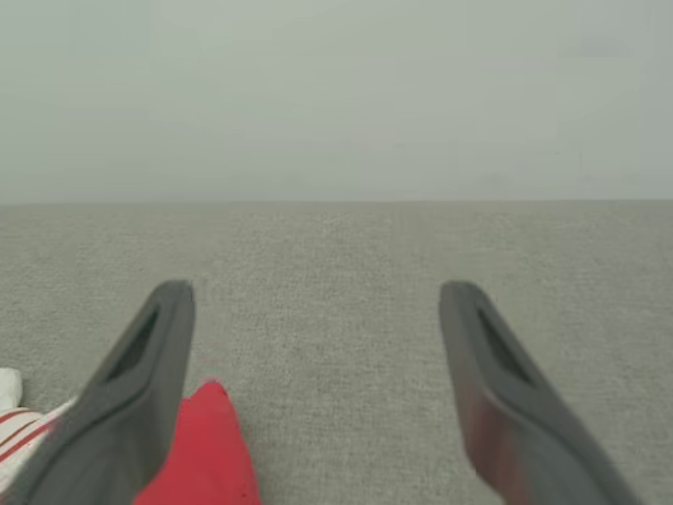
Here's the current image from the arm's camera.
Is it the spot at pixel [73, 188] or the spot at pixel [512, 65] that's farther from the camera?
The spot at pixel [73, 188], it's more distant.
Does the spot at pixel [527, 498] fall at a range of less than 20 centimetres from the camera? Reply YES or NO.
YES
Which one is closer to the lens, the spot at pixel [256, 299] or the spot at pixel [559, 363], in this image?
The spot at pixel [559, 363] is closer.
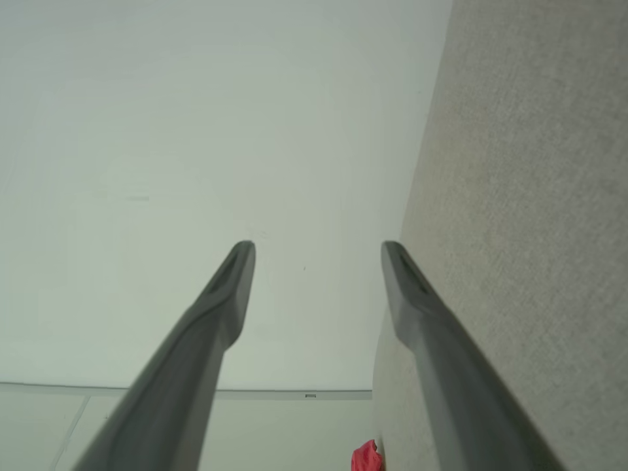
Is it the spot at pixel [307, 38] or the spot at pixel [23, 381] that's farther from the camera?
The spot at pixel [23, 381], it's more distant.
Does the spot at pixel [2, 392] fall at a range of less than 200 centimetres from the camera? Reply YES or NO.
YES
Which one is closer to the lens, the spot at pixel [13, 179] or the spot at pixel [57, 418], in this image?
The spot at pixel [13, 179] is closer.
